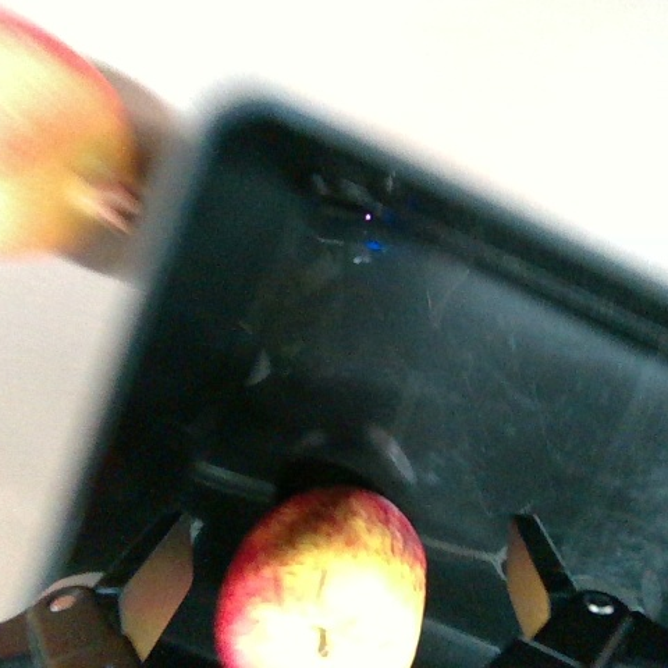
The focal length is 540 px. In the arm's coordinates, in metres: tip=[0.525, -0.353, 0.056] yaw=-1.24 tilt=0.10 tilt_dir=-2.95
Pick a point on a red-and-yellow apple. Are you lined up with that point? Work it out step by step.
Red-and-yellow apple: pixel (323, 585)
Where the gripper would land: (352, 516)
Error right in the image: about -0.008 m
Error up in the image: about -0.012 m
Image right, in the arm's axes = (cos(yaw), sin(yaw)) = (cos(-1.24), sin(-1.24)) = (0.325, -0.946)
Image up, in the arm's axes = (-sin(yaw), cos(yaw)) = (0.946, 0.325)
Move = error right * image right + error up * image up = -0.008 * (0.325, -0.946) + (-0.012) * (0.946, 0.325) = (-0.014, 0.004) m
New position = tip + move = (0.525, -0.353) + (-0.014, 0.004) = (0.511, -0.349) m
Length of the move = sqrt((-0.014)^2 + 0.004^2) = 0.015 m
Lined up (within 0.02 m)? 0.015 < 0.02, so yes
